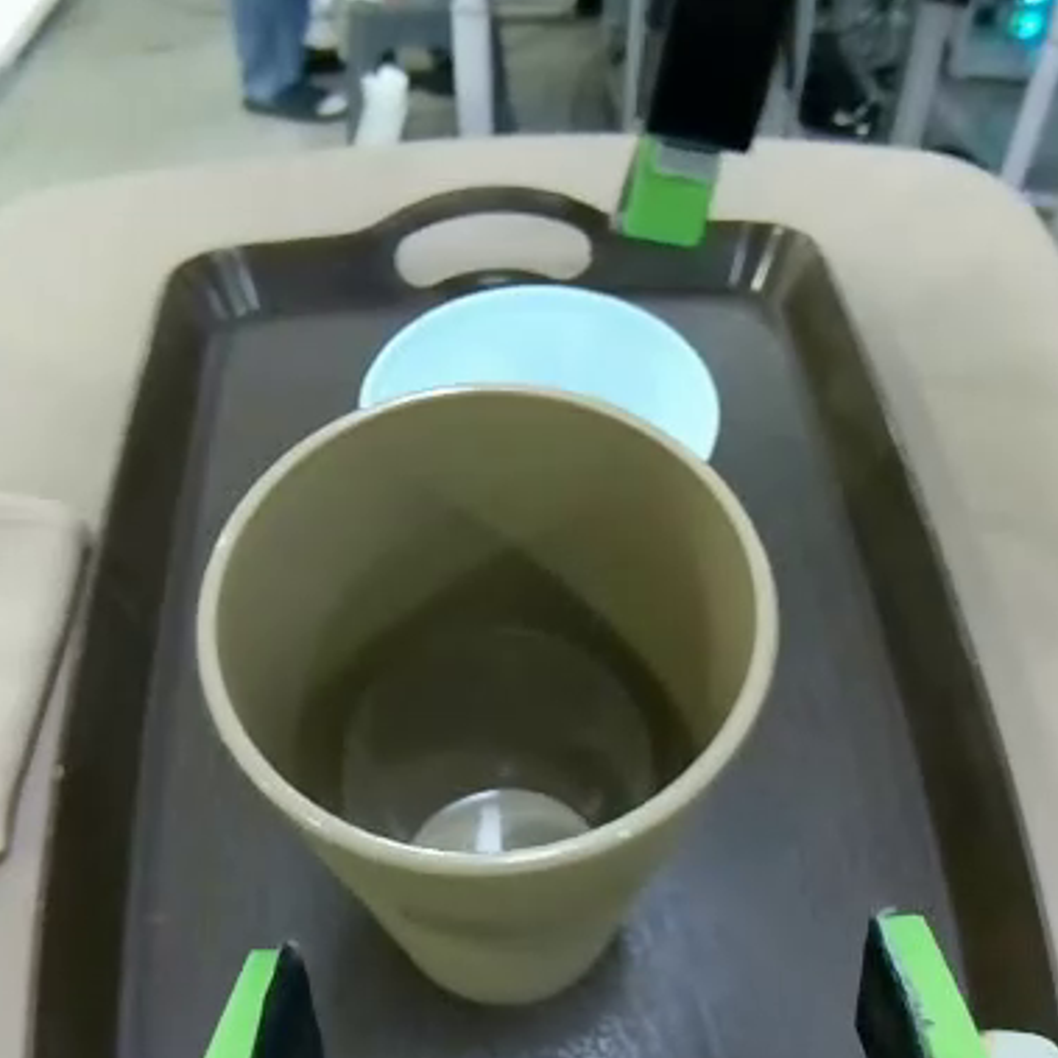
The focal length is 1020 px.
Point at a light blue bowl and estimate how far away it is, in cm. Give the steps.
Location: (556, 336)
Endpoints: (395, 335), (712, 384)
Apparent size = sqrt((712 - 395)**2 + (384 - 335)**2) = 321 px
Physical size ~ 10.8 cm
Distance from the camera = focal length * physical size / apparent size = 1020 * 10.8 / 321 = 34.3 cm
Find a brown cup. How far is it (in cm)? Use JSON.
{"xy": [489, 626], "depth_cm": 22.6}
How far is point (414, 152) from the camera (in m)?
0.51
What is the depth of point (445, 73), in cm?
195.9
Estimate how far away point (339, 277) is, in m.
0.43
